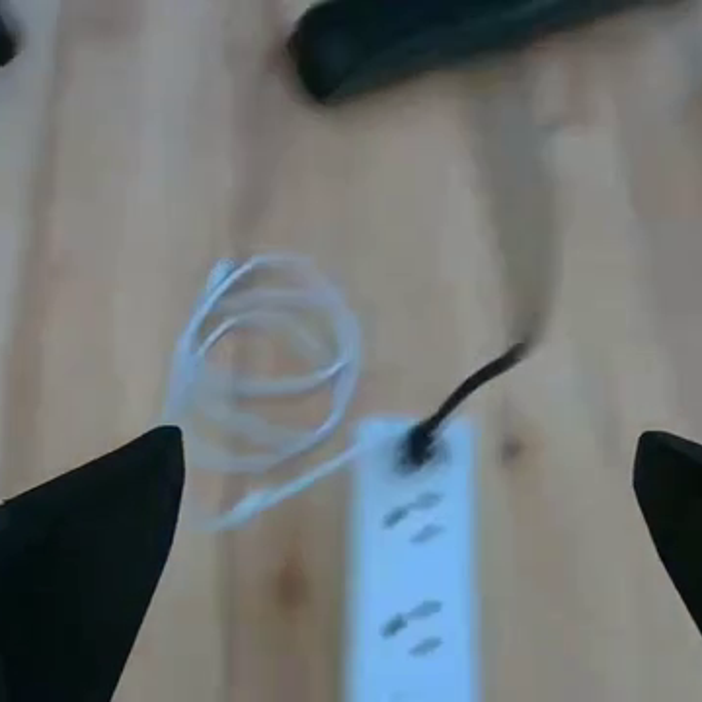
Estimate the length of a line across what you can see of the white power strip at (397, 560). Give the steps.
True size ≈ 5.5 cm
Opposite edges: (351, 560), (472, 560)
Apparent size = 472 - 351 = 121 px
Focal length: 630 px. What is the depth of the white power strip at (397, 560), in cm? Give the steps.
Depth = focal length * true size / apparent size = 630 * 5.5 / 121 = 28.6 cm
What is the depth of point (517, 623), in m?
0.280
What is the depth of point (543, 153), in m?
0.363
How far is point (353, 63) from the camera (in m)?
0.341
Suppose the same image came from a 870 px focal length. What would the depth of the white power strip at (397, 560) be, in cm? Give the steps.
Depth = focal length * true size / apparent size = 870 * 5.5 / 121 = 39.5 cm
